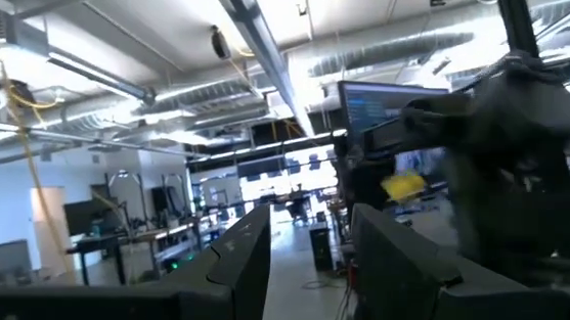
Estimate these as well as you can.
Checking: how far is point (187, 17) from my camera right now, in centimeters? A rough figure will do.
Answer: 316
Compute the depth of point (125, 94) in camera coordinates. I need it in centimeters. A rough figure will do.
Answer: 392
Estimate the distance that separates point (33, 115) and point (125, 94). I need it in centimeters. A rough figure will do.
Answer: 130
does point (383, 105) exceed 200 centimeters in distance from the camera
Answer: no
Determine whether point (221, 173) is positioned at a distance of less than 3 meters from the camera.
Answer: no
